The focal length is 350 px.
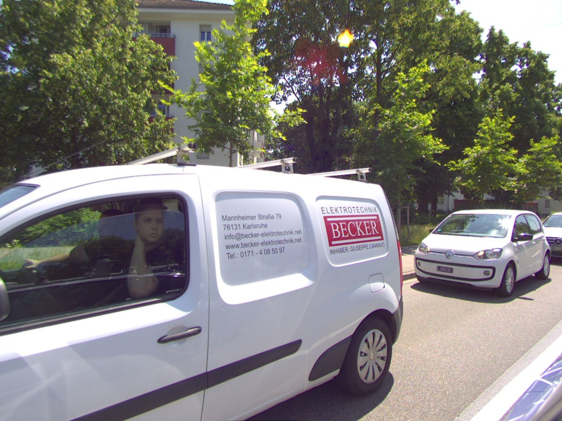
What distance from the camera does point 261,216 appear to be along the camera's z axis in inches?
89.5

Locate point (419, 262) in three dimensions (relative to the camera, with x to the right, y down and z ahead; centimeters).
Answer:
(270, 98, 691)

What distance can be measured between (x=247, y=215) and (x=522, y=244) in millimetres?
6366

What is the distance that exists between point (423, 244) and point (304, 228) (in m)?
5.45

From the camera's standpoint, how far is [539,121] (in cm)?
3408

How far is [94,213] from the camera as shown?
1.65 meters

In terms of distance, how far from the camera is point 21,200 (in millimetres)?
1455

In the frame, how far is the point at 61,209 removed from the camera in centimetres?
155

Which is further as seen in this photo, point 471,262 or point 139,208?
point 471,262

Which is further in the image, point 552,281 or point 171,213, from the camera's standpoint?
point 552,281

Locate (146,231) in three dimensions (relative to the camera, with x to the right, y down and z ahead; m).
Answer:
(-0.75, 0.11, 1.93)

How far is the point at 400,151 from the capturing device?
44.6 feet

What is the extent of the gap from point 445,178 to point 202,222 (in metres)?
26.3

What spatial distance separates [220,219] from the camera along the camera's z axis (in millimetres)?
2036

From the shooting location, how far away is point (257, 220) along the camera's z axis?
2245mm

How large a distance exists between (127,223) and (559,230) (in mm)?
12290

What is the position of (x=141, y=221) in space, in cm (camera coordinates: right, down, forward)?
(-76, 6, 186)

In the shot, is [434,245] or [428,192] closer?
[434,245]

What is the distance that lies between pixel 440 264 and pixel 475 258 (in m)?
0.60

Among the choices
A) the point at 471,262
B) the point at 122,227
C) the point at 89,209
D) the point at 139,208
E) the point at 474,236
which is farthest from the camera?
the point at 474,236

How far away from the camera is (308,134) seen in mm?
16242

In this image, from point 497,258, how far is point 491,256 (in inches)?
7.3

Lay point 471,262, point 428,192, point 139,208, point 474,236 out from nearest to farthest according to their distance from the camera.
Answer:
point 139,208 < point 471,262 < point 474,236 < point 428,192
